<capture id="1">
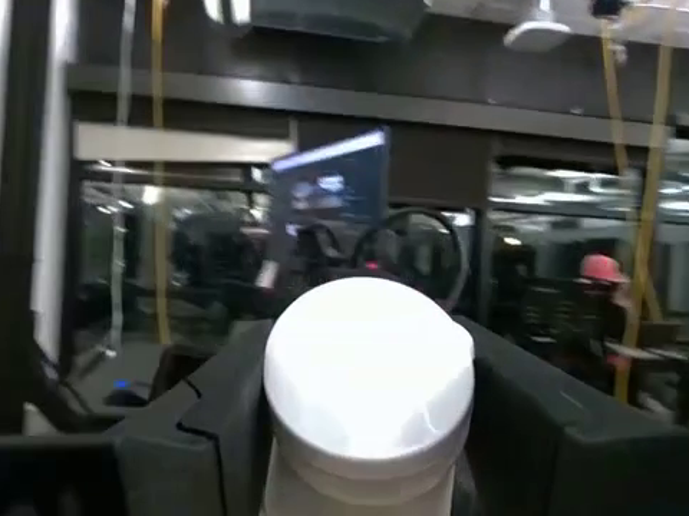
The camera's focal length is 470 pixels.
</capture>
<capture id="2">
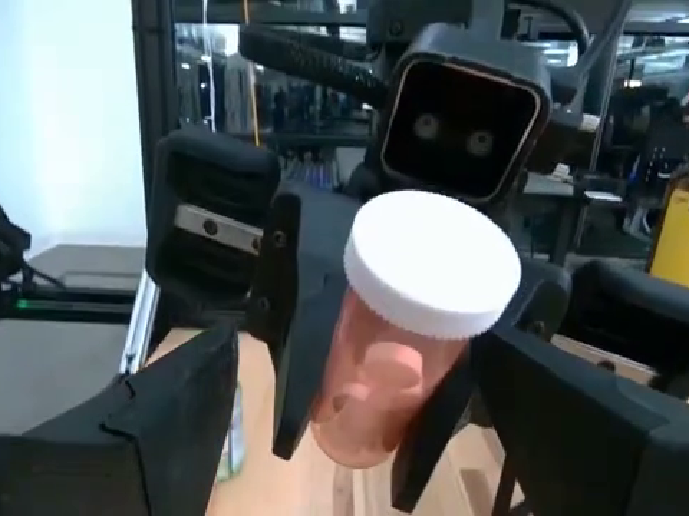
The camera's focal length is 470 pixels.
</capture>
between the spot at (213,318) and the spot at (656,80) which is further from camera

the spot at (656,80)

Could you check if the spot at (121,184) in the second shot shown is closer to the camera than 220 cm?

no

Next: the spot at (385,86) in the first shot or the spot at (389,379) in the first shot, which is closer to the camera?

the spot at (389,379) in the first shot

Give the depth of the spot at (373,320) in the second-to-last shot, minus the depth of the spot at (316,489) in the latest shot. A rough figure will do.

-26 cm

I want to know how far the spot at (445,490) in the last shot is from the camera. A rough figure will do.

37 cm

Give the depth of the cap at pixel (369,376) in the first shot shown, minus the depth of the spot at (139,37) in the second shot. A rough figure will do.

-40 cm

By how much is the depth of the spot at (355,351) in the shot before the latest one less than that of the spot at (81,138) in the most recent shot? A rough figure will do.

296 cm

